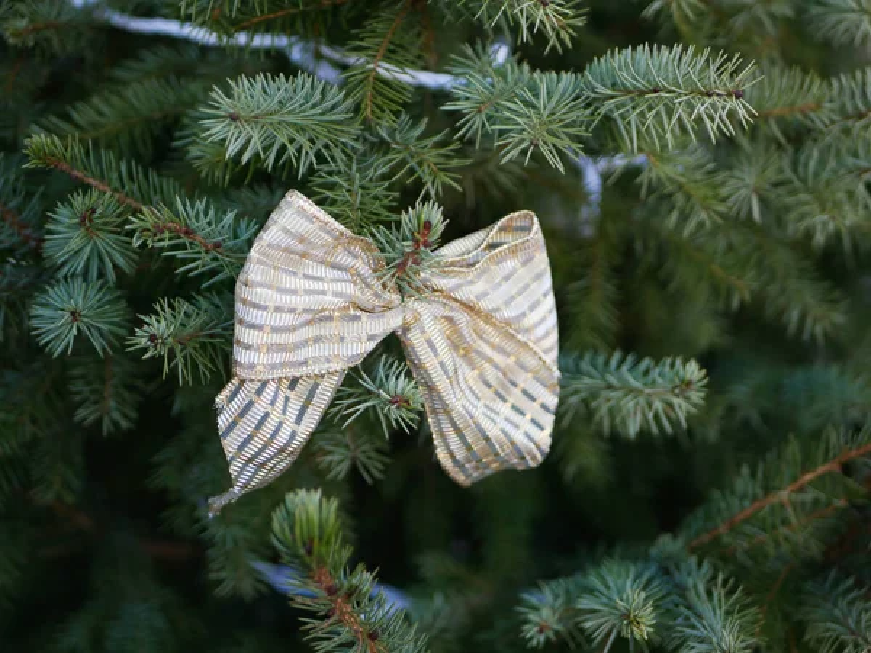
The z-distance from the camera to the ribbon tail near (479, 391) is 45.7 cm.
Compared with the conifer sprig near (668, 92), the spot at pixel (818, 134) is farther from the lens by 10.1 cm.
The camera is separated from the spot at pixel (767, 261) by 58.9 cm.
